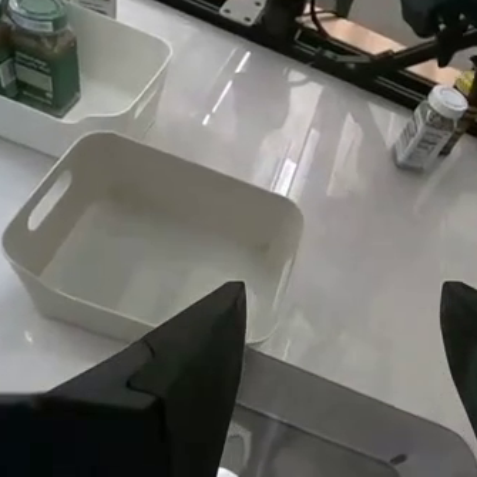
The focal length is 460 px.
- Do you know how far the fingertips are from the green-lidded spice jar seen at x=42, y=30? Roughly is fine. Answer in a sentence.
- The green-lidded spice jar seen at x=42, y=30 is 41 centimeters away.
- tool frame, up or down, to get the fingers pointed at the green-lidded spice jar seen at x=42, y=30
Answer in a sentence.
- In the end effector's frame, pointing straight at the green-lidded spice jar seen at x=42, y=30 requires the gripper to move up.
